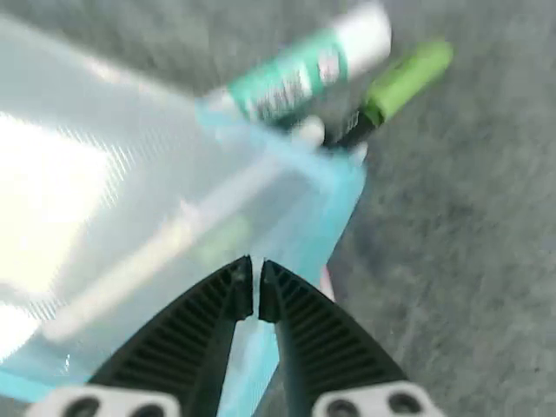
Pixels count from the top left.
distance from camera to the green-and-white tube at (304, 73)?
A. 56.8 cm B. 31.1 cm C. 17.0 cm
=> C
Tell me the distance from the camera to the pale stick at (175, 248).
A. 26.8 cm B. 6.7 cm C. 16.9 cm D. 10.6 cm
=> C
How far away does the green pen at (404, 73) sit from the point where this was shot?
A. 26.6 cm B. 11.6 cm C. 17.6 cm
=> C
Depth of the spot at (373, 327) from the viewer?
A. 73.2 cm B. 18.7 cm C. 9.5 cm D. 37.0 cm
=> B
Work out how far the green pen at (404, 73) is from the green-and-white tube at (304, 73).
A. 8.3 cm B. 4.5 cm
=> B
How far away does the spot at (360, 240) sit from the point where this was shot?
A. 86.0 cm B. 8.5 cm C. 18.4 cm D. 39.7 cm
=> C
